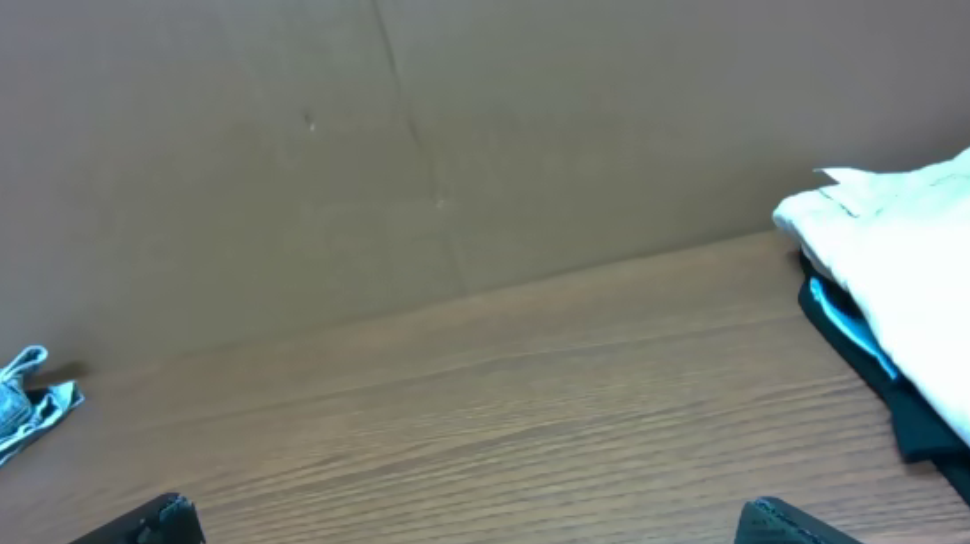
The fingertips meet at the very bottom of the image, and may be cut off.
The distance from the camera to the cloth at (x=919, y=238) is 395 millimeters.
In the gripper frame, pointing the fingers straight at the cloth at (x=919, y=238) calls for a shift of 312 millimeters right and 43 millimeters down.
